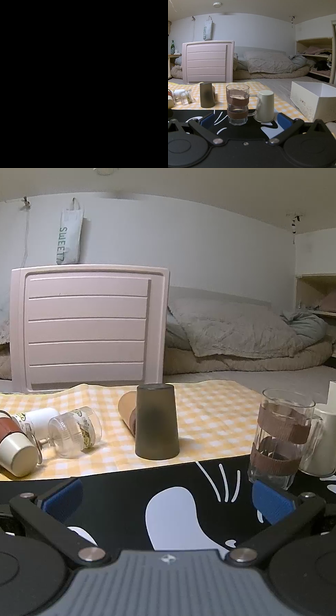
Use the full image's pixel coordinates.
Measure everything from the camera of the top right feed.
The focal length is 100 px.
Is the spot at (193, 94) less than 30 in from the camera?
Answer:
Yes
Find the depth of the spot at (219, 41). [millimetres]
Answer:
784 mm
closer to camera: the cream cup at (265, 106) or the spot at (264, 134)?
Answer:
The spot at (264, 134)
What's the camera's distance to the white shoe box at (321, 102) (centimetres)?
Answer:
28 cm
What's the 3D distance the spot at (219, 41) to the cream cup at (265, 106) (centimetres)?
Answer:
74 cm
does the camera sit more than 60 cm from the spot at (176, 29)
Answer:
Yes
